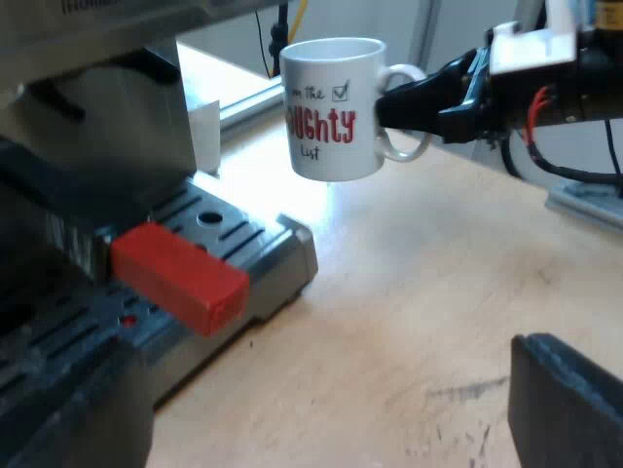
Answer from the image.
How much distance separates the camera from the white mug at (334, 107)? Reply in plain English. I'd say 43.3 cm.
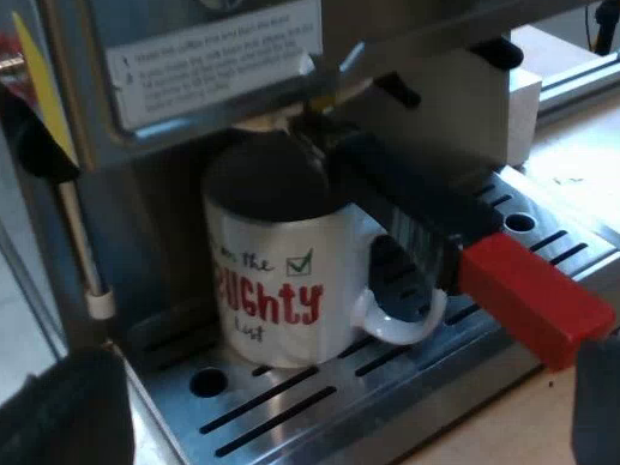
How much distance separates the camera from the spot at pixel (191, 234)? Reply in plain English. I'd say 38.1 cm.
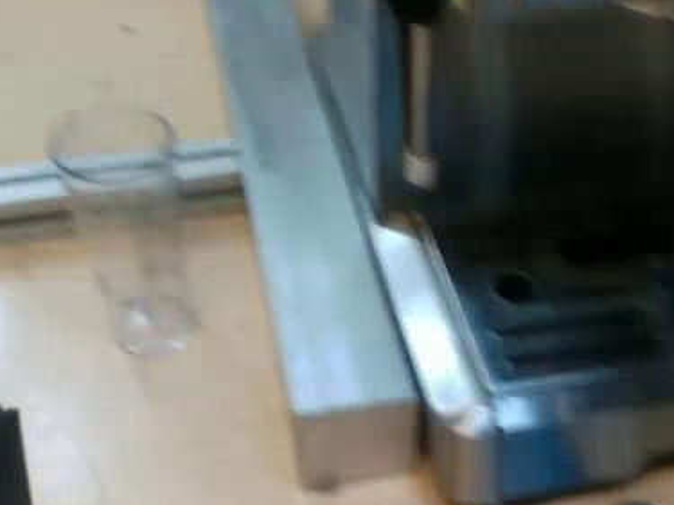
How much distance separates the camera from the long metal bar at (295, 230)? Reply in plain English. I'd say 51.1 cm.
